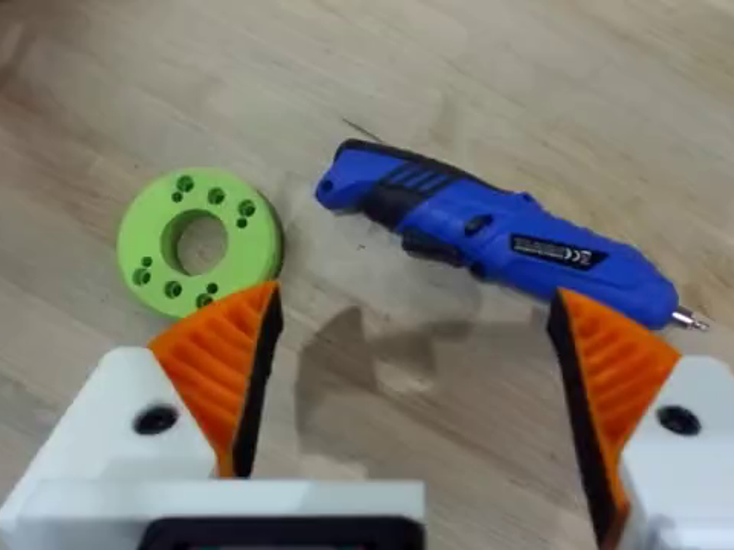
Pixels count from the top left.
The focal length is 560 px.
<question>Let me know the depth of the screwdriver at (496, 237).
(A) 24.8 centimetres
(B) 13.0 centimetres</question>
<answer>(A)</answer>
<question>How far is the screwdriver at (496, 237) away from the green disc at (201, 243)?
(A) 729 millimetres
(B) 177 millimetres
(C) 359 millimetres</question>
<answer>(B)</answer>
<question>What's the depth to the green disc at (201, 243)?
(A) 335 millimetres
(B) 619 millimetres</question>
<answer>(A)</answer>
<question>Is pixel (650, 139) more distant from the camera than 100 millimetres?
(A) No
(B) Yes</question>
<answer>(B)</answer>
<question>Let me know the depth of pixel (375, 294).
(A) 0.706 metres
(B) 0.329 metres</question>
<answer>(B)</answer>
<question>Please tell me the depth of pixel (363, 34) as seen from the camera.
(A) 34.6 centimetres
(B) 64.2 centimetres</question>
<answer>(A)</answer>
